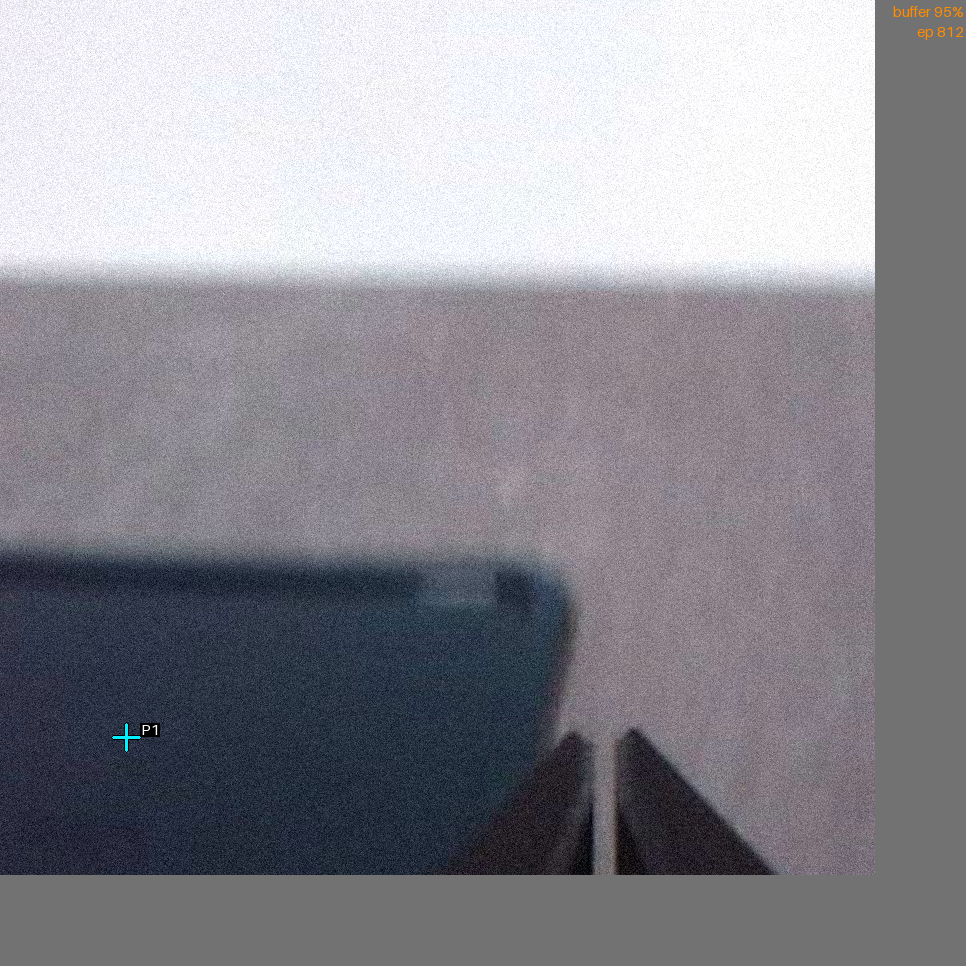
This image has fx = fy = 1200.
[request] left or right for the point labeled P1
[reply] Left.
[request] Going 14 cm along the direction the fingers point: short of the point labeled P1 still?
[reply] Yes.
